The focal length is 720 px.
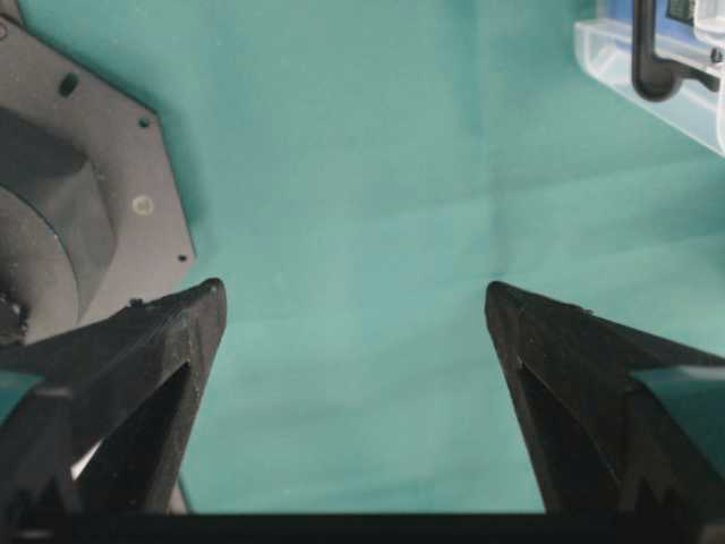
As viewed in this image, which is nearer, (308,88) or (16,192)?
(16,192)

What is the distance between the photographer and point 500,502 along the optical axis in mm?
565

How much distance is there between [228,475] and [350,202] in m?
0.224

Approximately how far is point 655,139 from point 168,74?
0.291 metres

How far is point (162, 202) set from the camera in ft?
1.313

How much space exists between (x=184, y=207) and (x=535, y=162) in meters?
0.211

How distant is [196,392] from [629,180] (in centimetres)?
37.6

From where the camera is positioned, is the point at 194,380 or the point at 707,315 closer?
the point at 194,380

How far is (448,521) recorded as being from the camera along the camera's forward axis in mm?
78

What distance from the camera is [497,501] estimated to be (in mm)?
564

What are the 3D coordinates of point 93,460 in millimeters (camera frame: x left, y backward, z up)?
(46, -129, -35)

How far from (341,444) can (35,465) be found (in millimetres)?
441

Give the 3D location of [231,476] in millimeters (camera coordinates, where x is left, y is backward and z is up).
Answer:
(85, -518, -151)

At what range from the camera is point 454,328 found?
0.484m

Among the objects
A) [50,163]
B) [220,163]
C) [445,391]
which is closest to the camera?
[50,163]

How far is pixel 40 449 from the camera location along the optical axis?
0.090 metres

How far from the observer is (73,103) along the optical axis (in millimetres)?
371

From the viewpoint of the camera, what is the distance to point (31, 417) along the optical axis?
0.302ft

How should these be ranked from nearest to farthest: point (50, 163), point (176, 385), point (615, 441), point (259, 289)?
point (615, 441) < point (176, 385) < point (50, 163) < point (259, 289)

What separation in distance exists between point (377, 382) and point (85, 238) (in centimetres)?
21.4

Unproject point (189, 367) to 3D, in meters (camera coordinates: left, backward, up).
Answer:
(0.032, -0.144, -0.020)

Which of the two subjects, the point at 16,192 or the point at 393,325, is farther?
the point at 393,325

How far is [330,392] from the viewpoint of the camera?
49.5cm
